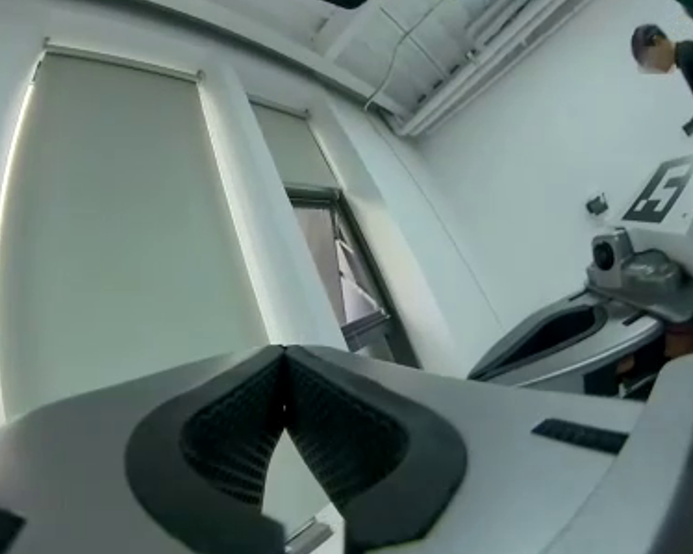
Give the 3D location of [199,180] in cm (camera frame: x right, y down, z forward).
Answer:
(-52.8, -33.9, 87.6)

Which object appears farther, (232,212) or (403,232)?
(403,232)

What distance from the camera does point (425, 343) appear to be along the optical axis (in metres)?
1.47

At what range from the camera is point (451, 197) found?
8.298 feet

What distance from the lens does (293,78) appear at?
54.52 inches

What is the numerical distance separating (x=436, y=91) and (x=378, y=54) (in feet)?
2.43

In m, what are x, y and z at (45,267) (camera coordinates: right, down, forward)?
(-0.720, 0.022, 0.450)

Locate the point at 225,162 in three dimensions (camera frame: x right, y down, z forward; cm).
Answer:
(-46.2, -43.8, 94.7)

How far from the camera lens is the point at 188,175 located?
2.779 ft

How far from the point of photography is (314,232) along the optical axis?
5.141 ft

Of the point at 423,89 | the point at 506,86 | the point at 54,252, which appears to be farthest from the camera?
the point at 423,89

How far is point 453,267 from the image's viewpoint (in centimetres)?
180.3

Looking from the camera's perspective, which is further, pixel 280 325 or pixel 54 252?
pixel 280 325

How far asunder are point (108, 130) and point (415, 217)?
163.3 centimetres

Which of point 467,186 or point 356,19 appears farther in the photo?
point 467,186

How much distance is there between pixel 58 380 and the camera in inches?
16.71

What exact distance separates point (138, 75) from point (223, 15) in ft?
1.69

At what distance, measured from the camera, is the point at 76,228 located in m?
0.53

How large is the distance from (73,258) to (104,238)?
10.6 centimetres

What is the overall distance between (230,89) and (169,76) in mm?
379

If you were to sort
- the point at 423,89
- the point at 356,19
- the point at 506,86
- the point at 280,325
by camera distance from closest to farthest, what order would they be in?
the point at 280,325, the point at 356,19, the point at 506,86, the point at 423,89

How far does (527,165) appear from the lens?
2152 mm

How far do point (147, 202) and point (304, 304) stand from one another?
0.58 m
